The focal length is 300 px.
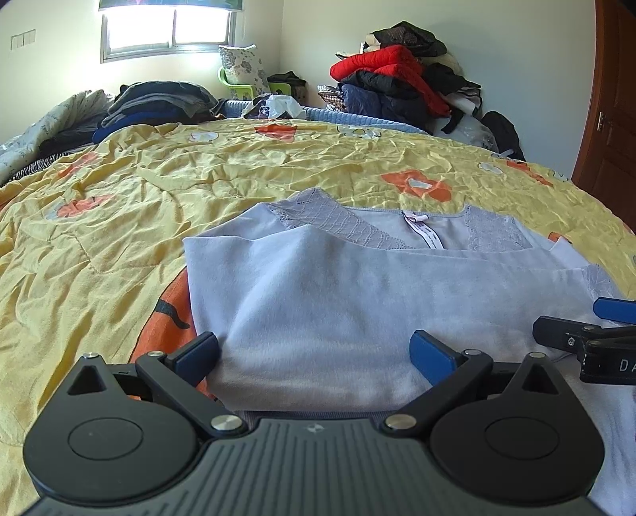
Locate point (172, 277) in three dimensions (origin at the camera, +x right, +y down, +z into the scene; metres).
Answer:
(-0.095, 0.010, 0.183)

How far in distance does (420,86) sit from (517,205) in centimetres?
128.9

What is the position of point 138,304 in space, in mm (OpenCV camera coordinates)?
(-110, 26, 161)

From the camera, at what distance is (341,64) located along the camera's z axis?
151.8 cm

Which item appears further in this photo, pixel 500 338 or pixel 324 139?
pixel 324 139

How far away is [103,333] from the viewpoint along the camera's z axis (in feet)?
0.46

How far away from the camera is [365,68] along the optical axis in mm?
1367

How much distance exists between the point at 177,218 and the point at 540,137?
219.1 centimetres

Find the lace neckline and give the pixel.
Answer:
(346, 226)

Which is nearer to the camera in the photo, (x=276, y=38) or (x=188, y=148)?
(x=188, y=148)

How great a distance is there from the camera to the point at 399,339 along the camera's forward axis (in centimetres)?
15.0

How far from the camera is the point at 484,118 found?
157.1cm

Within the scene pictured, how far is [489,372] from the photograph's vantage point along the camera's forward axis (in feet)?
0.27

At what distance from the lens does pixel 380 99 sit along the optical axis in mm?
1332

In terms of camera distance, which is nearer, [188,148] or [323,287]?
[323,287]

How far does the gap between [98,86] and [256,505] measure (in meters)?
2.21

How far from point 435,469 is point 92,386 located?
10.0 cm

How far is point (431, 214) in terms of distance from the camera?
0.947 feet
